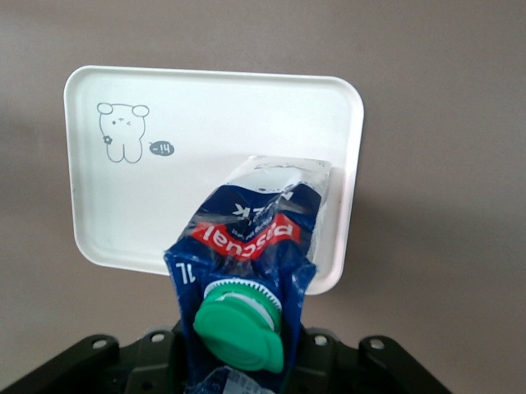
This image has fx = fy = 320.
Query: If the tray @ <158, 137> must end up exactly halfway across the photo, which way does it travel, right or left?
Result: right
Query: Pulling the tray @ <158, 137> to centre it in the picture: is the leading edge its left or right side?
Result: right
